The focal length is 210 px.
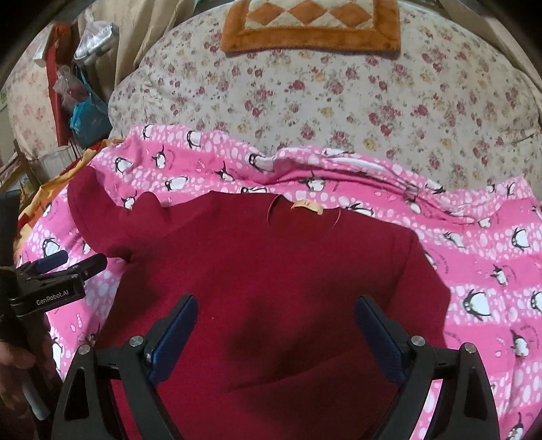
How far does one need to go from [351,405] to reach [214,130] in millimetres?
487

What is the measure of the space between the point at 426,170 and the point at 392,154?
0.077 meters

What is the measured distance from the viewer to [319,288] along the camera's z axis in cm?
20.0

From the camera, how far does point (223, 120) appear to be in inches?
16.10

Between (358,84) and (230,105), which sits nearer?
(358,84)

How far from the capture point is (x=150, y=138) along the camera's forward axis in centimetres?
44.1

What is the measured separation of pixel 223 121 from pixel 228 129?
0.093 ft

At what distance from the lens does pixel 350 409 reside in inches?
4.32

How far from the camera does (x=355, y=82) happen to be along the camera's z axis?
299mm

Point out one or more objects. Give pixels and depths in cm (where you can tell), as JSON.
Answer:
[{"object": "cream floral quilt", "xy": [338, 94], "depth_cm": 32.1}, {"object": "pink penguin-print blanket", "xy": [480, 257]}, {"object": "small tan label", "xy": [307, 205], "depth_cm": 31.3}, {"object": "orange checked mat", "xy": [312, 24]}]

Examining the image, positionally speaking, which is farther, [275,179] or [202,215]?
[275,179]

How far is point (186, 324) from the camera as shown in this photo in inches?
3.71

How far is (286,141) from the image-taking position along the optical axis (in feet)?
1.236

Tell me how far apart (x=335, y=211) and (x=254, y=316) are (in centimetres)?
20.3

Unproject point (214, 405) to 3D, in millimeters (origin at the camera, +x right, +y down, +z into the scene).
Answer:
(-48, 135, 126)

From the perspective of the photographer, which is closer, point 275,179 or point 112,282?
point 112,282

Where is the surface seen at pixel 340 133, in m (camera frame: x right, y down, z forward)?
(0.127, -0.201, 0.343)

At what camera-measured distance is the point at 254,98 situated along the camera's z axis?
0.368 m
